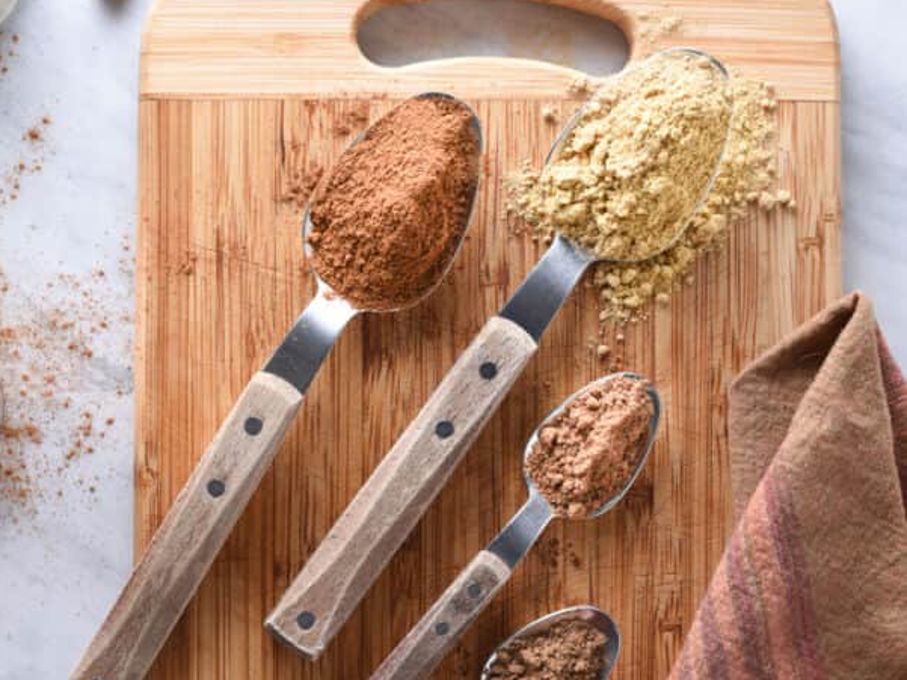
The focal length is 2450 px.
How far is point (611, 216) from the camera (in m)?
0.606
